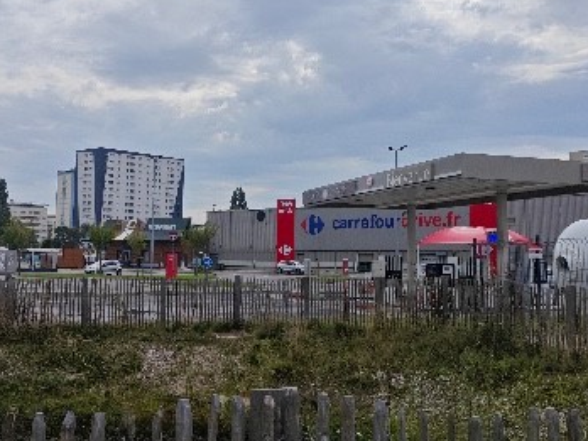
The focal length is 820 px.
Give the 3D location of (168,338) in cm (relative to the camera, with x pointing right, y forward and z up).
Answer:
(-271, 1794, -254)

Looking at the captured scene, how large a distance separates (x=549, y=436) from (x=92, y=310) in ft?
51.1

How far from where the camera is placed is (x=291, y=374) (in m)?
13.9

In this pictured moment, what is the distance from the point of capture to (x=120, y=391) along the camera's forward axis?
42.1ft

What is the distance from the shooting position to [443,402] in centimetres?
1006

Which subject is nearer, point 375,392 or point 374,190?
point 375,392

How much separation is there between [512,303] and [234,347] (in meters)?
5.54

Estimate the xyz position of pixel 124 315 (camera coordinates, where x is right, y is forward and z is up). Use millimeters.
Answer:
(-3918, 19217, -2178)

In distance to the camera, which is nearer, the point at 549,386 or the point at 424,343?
the point at 549,386

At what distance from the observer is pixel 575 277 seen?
20.6 m

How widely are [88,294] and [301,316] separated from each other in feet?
16.2

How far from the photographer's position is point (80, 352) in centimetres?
1577

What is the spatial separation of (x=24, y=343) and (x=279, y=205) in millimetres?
19089

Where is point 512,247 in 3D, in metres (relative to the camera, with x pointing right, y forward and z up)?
(10.63, 39.95, -1.31)

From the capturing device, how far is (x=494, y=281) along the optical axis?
1667 centimetres

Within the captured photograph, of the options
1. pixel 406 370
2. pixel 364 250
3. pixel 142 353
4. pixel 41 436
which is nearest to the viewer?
pixel 41 436

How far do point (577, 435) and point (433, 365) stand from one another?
364 inches

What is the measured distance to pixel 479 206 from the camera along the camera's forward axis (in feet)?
103

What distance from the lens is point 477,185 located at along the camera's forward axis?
1914 cm

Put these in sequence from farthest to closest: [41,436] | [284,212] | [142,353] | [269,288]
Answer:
[284,212] → [269,288] → [142,353] → [41,436]

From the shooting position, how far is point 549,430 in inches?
181

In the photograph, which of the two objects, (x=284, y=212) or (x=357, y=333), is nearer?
(x=357, y=333)

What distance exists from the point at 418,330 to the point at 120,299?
6.96 meters
